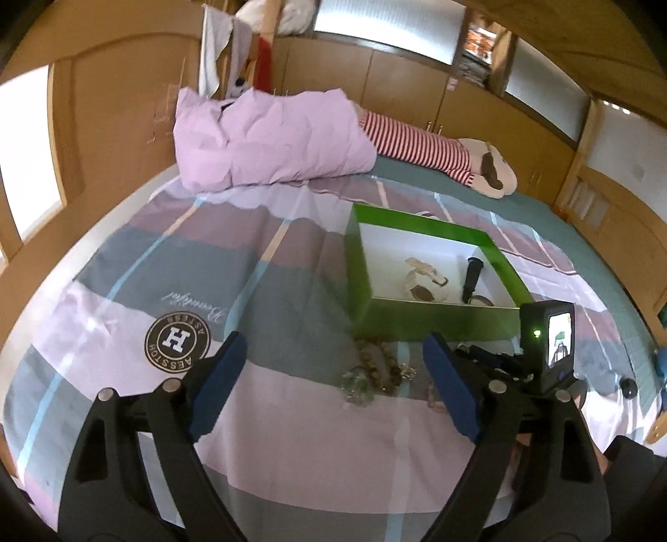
Am I right that the spot at x=338, y=351 is closer to the camera than the spot at x=393, y=53, or not? Format: JSON

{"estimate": true}

The spot at x=212, y=80 is it farther from camera than the spot at x=352, y=75? Format: JSON

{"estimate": false}

I want to know how far the spot at x=482, y=90 is from the camera. I need it in cm. Format: JSON

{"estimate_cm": 90.8}

In the actual world, the spot at x=292, y=272 is how far from the spot at x=338, y=351? I need it in cm. Format: JSON

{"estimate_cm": 13.2}

what is distance of the spot at x=292, y=272 to the camera
I need it in cm. Format: JSON

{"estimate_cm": 35.4}

How far does the spot at x=196, y=181 lie from the point of view of this shot? I need it in cm. Format: JSON

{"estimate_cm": 44.6}

How distant is the spot at x=196, y=181 from the spot at x=393, y=53? I need it in cm. Format: JSON

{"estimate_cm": 113.9}

I'm wondering how far the spot at x=212, y=80 is from the spot at x=482, y=90. I need it in cm. Format: JSON

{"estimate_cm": 121.6}

